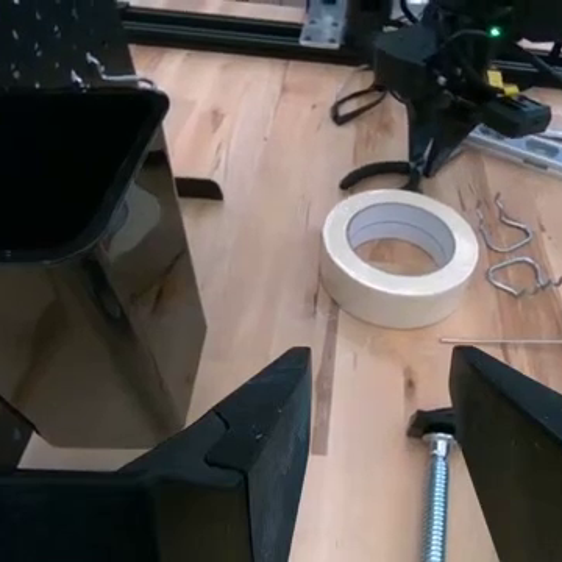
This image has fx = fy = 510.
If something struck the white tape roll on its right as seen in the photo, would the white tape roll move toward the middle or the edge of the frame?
The middle

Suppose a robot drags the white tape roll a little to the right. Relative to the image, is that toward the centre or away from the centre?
Away from the centre

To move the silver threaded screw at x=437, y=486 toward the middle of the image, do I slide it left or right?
Left

